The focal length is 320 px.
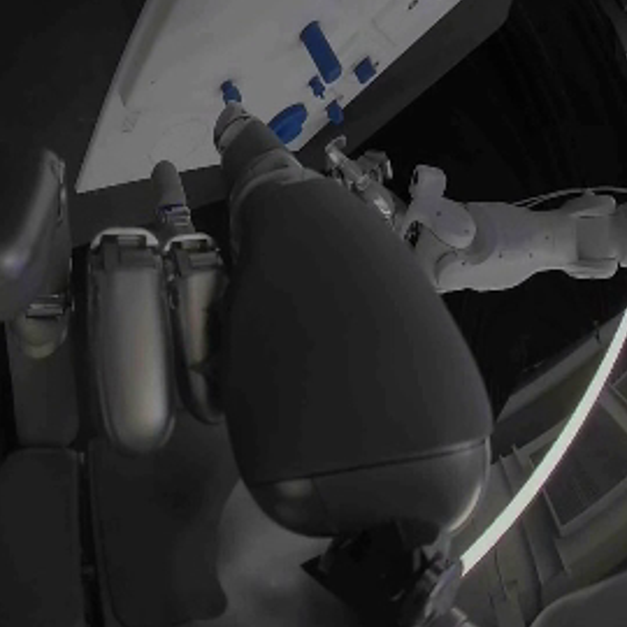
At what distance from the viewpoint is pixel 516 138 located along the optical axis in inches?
49.24

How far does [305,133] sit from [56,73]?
1.284 feet

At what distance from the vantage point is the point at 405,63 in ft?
1.410

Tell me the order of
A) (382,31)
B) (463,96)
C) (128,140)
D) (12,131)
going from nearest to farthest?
1. (12,131)
2. (128,140)
3. (382,31)
4. (463,96)

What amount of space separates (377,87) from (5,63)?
1.664 ft

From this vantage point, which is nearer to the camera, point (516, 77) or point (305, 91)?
point (305, 91)

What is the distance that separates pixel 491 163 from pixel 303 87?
1.247 meters

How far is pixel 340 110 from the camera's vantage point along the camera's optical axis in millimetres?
397

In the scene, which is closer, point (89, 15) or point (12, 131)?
point (89, 15)

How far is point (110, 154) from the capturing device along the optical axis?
0.194 metres

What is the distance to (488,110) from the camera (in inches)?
46.67

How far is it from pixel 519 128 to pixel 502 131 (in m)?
0.130

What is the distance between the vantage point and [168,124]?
0.210 m

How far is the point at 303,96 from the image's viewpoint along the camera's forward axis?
321 mm

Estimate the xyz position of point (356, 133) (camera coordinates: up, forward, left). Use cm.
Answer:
(31.4, 64.7, -10.6)

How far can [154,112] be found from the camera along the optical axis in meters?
0.185

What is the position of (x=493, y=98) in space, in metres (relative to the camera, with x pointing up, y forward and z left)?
(0.720, 1.190, -0.875)

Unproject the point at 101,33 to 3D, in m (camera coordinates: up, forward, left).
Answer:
(0.113, 0.106, 0.108)

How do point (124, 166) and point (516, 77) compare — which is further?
point (516, 77)

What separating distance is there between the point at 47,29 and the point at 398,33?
13.87 inches

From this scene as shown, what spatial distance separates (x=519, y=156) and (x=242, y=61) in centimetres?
156.0

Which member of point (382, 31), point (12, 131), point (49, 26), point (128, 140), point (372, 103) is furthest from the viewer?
point (372, 103)

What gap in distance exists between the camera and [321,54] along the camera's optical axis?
187 mm
